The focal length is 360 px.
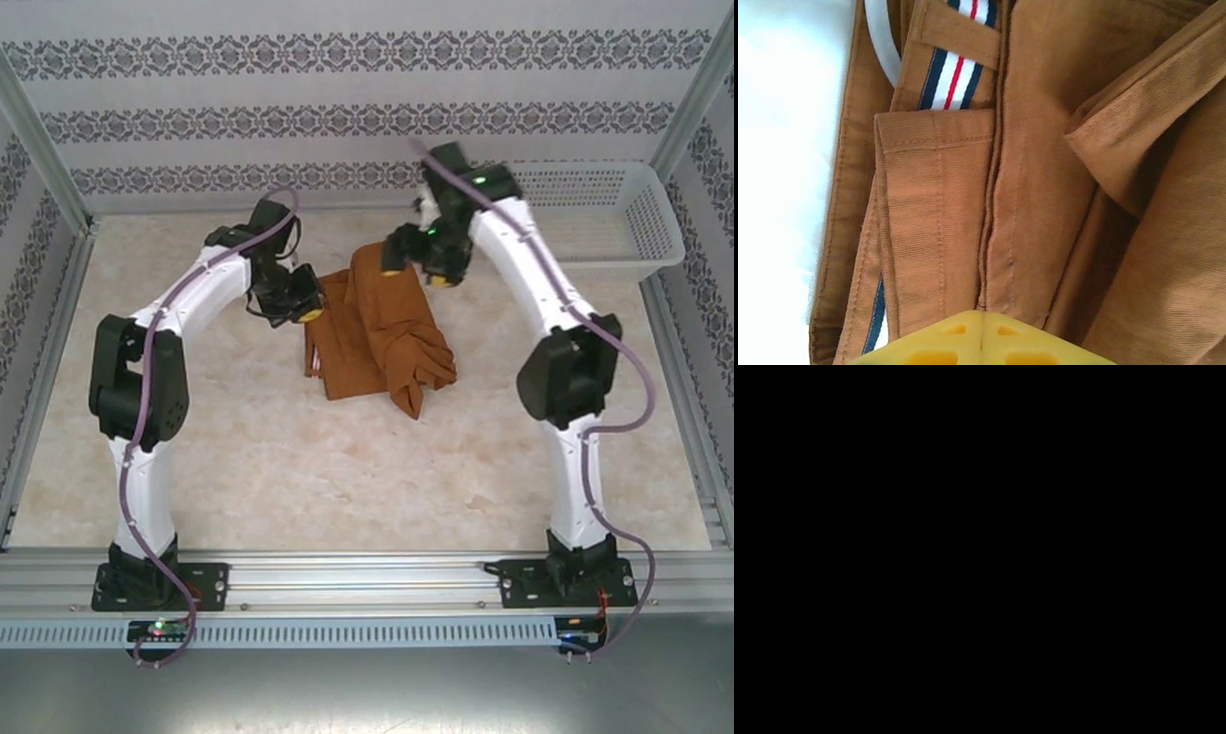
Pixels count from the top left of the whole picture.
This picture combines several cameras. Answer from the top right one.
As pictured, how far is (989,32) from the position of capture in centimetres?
13.8

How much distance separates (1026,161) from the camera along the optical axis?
167 millimetres

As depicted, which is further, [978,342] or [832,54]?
[832,54]

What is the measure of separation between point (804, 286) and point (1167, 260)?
159mm

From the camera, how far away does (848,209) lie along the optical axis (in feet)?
0.517

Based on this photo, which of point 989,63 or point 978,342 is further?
point 989,63

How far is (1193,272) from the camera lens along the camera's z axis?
134mm

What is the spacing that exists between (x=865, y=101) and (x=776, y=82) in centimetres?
3.2

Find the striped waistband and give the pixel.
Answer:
(954, 64)

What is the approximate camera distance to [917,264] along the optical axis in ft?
0.470

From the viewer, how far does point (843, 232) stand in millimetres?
160

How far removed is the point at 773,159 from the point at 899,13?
0.075 meters

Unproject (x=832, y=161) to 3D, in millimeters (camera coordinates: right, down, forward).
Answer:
(-63, -9, 152)

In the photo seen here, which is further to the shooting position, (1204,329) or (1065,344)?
(1204,329)

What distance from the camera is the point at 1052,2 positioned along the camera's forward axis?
0.488ft

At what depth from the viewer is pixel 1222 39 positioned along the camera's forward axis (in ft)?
0.408

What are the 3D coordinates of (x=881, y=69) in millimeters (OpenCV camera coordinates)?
(-41, -45, 145)
